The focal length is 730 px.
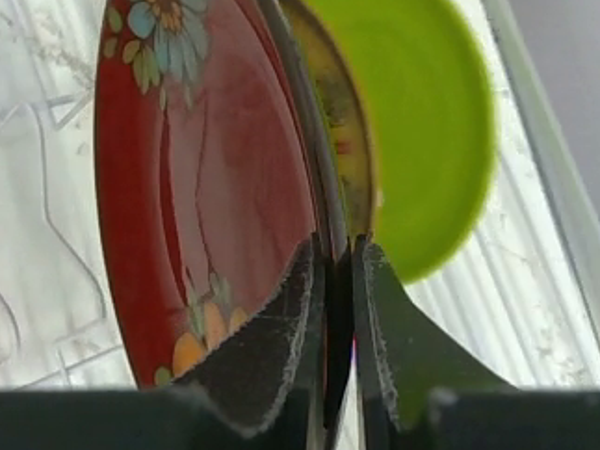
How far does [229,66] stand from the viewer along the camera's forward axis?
17.6 centimetres

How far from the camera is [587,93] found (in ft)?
1.625

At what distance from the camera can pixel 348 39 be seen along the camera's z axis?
0.315 meters

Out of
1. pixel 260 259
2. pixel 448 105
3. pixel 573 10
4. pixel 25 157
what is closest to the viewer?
pixel 260 259

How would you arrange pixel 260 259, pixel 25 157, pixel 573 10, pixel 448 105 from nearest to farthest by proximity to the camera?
pixel 260 259
pixel 448 105
pixel 25 157
pixel 573 10

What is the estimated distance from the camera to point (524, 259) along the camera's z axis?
45.4 centimetres

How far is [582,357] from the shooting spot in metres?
0.458

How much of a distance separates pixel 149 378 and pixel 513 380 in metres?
0.261

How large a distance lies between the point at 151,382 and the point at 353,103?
0.364ft

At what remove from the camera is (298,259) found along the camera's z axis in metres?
0.132

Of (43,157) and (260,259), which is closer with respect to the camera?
(260,259)

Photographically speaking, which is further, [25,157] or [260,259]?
[25,157]

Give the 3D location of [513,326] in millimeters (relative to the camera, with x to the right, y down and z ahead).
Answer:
(129, 61, 439)

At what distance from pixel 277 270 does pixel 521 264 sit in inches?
12.40

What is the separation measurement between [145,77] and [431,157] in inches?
4.94

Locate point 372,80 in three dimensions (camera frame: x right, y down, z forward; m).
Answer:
(0.032, -0.063, 0.313)

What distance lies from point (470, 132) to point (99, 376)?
19.2 cm

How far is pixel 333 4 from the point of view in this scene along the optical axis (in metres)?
0.314

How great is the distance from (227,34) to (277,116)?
0.029m

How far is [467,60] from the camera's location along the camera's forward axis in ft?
0.891

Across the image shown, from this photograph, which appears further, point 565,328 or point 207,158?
point 565,328

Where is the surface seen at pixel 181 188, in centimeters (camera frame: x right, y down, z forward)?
(-3.5, -1.1, 21.7)

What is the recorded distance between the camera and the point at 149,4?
0.671 feet
